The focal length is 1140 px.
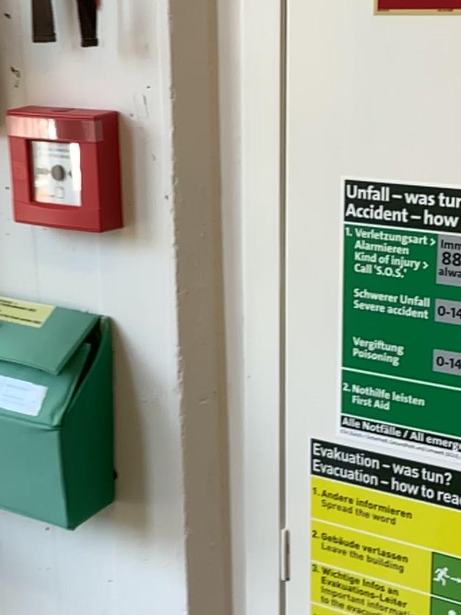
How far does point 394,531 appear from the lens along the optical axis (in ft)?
4.16

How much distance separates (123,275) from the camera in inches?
52.4

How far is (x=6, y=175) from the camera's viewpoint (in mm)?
1388

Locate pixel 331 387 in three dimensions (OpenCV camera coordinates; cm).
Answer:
(11, 9, 126)

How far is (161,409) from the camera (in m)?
1.35

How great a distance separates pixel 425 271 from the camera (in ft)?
3.80

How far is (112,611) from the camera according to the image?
1.49m

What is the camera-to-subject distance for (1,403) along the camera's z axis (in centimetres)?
135

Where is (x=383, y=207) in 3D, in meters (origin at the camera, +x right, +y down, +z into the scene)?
(0.16, -0.10, 1.17)

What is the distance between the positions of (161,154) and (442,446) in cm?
44

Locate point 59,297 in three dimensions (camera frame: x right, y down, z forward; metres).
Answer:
(-0.21, -0.01, 1.40)

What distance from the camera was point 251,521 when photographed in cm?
137

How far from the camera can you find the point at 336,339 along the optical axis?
124 centimetres
